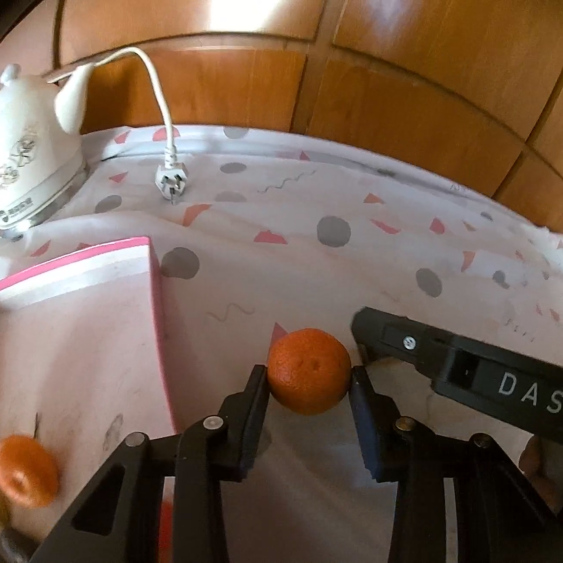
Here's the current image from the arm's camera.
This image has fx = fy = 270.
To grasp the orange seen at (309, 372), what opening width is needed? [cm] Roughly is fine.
3cm
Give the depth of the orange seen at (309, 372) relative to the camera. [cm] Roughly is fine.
10cm
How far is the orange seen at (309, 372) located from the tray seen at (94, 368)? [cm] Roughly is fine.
13cm
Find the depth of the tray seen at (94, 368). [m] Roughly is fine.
0.12m
